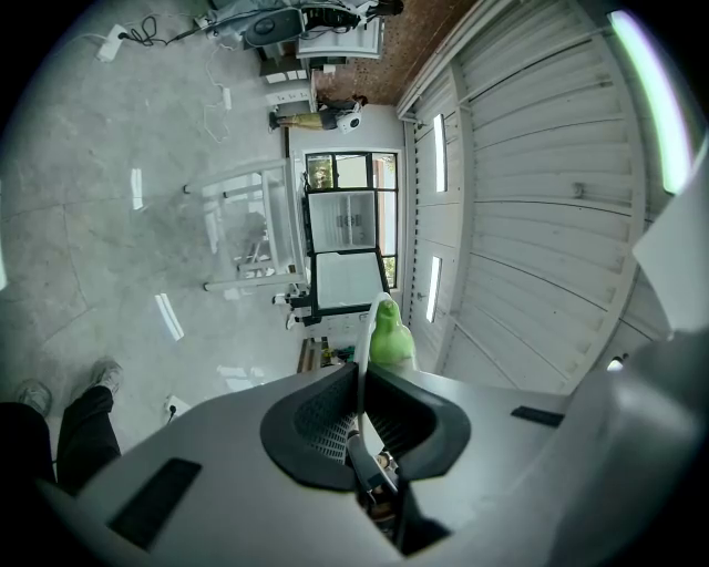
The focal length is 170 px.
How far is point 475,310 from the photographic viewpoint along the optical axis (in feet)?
7.155

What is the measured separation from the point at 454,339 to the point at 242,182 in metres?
3.912

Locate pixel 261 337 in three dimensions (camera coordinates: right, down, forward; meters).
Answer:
(-1.122, 0.664, 1.765)

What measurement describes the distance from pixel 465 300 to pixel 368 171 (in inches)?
135.53

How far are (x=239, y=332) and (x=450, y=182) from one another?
11.673ft

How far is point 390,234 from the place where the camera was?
4.161 m

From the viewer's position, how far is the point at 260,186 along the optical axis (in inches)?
48.39

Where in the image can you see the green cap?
(391, 338)

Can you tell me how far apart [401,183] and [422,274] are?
7.251 feet

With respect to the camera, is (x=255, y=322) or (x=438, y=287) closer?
(x=255, y=322)

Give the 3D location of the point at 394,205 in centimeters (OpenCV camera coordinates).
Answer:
(93.3, -188.0, 389.7)

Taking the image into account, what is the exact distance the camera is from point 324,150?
3.090 m

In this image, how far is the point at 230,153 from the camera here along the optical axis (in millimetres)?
1158

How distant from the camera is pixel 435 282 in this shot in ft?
8.574

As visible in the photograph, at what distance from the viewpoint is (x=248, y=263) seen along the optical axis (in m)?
1.612

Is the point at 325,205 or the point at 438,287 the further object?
the point at 438,287

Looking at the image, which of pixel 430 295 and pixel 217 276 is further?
pixel 430 295

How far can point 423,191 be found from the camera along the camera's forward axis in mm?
3235
